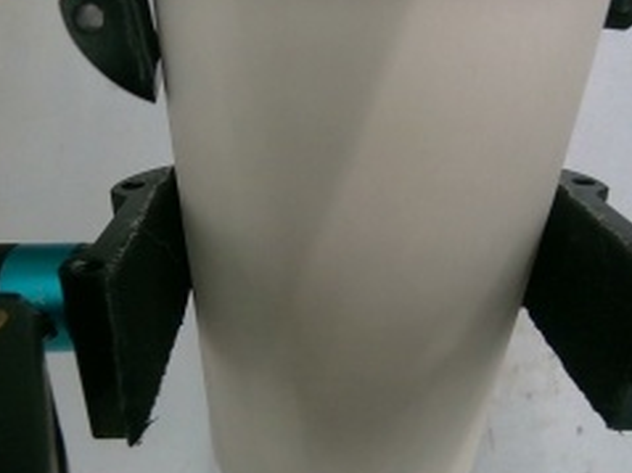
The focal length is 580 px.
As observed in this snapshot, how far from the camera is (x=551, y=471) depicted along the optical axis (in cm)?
19.3

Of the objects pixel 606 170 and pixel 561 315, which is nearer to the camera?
pixel 561 315

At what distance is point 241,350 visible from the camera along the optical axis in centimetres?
9.1

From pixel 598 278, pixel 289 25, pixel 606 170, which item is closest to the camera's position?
pixel 289 25

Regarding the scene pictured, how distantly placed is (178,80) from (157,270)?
2.9 centimetres

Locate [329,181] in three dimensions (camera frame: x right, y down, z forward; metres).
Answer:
(0.002, -0.007, 0.070)

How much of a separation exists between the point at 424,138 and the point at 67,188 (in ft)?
0.508

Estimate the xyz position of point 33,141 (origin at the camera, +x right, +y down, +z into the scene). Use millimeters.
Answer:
(-95, -32, 190)

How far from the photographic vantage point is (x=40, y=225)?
0.604ft

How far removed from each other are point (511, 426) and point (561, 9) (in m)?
0.164

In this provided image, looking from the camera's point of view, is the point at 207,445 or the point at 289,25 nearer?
the point at 289,25

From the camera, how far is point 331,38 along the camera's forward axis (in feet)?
0.199

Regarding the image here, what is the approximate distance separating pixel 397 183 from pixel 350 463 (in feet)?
0.172

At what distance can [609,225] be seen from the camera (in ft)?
0.263

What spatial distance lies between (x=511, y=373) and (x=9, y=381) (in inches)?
6.94

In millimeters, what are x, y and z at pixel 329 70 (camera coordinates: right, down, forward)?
(1, -18, 63)

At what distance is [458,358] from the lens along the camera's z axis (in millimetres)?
90

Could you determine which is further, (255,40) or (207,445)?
(207,445)

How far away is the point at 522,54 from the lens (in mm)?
64

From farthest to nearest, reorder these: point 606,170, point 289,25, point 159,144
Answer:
point 606,170, point 159,144, point 289,25

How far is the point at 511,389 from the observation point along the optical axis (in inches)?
7.81

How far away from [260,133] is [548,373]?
0.170 meters

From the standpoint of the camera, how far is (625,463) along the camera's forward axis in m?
0.199
